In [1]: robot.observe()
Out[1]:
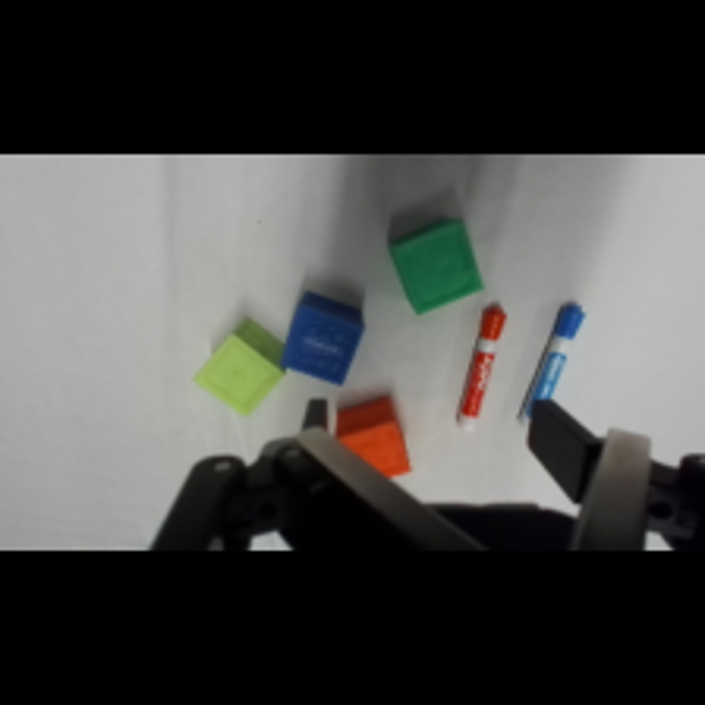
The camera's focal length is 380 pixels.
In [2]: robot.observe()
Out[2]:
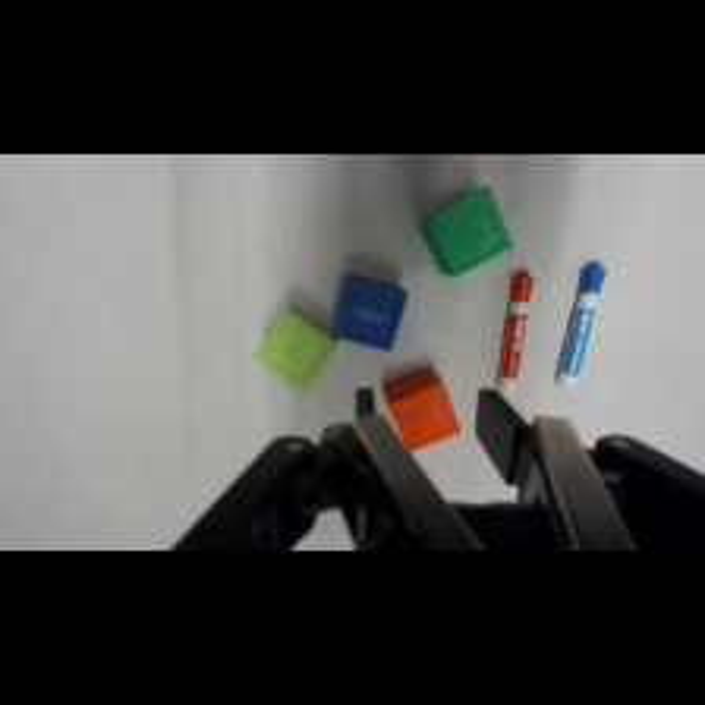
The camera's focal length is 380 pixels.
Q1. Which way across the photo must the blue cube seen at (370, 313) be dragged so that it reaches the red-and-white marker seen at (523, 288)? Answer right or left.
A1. right

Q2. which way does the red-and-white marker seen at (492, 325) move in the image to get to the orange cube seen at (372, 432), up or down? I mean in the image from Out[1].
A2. down

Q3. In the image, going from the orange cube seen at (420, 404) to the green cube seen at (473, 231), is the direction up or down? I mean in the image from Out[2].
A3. up

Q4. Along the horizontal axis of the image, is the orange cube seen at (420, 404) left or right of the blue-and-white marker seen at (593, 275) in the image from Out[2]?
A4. left

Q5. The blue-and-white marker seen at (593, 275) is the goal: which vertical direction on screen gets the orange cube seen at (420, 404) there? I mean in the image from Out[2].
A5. up

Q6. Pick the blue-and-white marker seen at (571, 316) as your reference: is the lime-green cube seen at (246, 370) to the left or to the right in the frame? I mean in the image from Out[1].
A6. left

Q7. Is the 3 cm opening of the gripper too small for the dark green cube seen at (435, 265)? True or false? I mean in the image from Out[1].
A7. true

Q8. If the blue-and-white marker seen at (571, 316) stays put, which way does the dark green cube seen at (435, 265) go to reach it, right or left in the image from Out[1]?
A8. right

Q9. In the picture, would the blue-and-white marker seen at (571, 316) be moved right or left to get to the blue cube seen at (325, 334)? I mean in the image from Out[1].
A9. left

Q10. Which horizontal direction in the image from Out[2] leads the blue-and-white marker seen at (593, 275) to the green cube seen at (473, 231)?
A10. left

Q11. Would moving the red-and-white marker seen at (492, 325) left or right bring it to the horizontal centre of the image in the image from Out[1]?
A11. left

